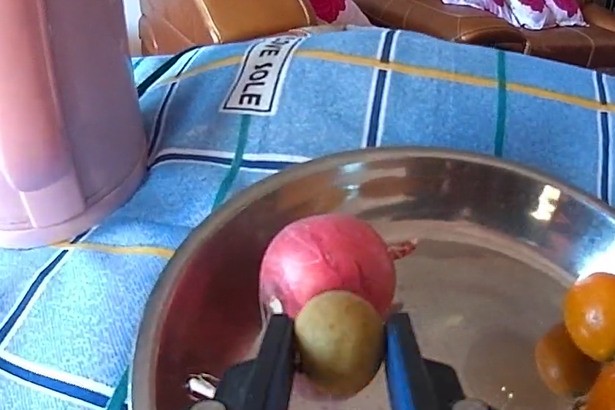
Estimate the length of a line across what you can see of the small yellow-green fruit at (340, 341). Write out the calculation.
Actual span ≈ 2.8 cm
Endpoints: (336, 291), (345, 397)
Span in the image = sqrt((345 - 336)^2 + (397 - 291)^2) = 106 px
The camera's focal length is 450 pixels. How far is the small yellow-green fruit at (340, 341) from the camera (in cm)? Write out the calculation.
Depth = focal length * actual span / span in the image = 450 * 2.8 / 106 = 11.9 cm
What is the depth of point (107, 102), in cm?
21.5
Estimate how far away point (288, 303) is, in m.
0.15
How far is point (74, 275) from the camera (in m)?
0.20
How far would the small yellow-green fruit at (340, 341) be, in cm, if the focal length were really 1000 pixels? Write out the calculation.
Depth = focal length * actual span / span in the image = 1000 * 2.8 / 106 = 26.4 cm
